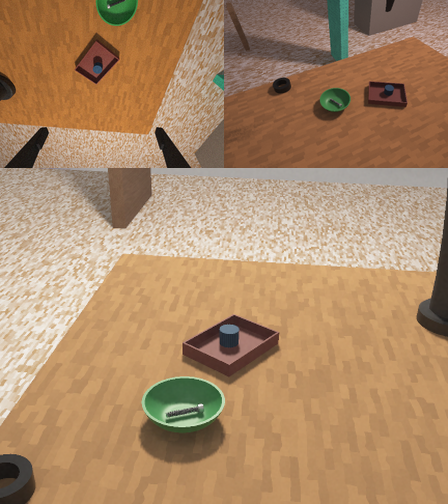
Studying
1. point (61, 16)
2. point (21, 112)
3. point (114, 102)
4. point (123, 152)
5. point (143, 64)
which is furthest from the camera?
point (123, 152)

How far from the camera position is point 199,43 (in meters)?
1.143

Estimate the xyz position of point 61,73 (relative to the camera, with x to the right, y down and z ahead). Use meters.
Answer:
(-0.150, -0.031, 0.392)

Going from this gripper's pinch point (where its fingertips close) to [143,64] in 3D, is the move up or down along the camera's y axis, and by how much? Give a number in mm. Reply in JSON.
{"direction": "up", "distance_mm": 95}

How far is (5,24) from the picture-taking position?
0.318 metres

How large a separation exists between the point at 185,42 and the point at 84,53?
0.262 metres

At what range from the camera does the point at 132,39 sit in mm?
332

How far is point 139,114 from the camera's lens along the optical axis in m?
0.483

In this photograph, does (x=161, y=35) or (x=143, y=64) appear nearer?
(x=161, y=35)

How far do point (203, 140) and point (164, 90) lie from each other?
81.11 inches

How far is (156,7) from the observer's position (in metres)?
0.292

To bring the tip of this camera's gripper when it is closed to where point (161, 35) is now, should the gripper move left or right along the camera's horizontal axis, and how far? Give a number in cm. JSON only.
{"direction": "right", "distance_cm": 13.2}

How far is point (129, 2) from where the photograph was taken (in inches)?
11.13

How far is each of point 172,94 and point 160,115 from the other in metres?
0.334

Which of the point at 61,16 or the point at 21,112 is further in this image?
the point at 21,112

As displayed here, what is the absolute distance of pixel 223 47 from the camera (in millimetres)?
1162

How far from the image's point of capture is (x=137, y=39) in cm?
33.3

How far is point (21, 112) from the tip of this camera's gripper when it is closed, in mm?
502

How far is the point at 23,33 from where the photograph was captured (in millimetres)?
330

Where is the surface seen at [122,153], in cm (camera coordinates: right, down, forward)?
(18.2, 114.5, 216.9)

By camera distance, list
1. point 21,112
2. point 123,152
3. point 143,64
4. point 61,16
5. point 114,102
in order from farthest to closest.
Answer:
1. point 123,152
2. point 21,112
3. point 114,102
4. point 143,64
5. point 61,16

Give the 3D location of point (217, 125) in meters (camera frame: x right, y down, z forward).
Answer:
(1.395, 0.553, 1.738)

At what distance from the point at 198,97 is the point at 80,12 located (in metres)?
1.606

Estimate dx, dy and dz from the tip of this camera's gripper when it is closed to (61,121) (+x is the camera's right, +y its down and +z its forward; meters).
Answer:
(-0.187, 0.108, 0.397)

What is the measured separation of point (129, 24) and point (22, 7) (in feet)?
0.808

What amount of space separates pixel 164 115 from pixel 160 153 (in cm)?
88.7
